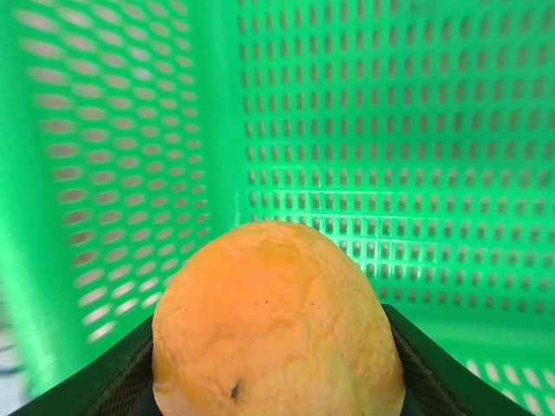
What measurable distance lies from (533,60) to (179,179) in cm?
14.9

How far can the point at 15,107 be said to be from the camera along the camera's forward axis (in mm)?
94

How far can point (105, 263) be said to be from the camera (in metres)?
0.122

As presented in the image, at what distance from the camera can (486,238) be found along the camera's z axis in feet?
0.490

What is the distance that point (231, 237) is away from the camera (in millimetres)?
85

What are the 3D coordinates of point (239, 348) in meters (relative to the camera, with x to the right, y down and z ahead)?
(-0.007, 0.028, 0.066)

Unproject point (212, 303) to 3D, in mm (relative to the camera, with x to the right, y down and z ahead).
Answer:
(-13, 21, 72)

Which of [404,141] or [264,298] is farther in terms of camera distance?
[404,141]

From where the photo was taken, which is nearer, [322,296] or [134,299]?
[322,296]

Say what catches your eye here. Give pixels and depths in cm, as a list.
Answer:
- orange fruit [277,321]: 6.8 cm

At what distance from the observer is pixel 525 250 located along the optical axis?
0.479ft

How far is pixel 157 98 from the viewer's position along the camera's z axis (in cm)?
13.7

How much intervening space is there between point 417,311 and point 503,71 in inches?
4.40

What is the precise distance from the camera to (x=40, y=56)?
0.322 feet

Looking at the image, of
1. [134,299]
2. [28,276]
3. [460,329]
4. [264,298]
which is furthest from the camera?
[460,329]

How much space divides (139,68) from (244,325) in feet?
0.349

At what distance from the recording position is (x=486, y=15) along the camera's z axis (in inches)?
5.05

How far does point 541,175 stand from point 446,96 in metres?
0.050
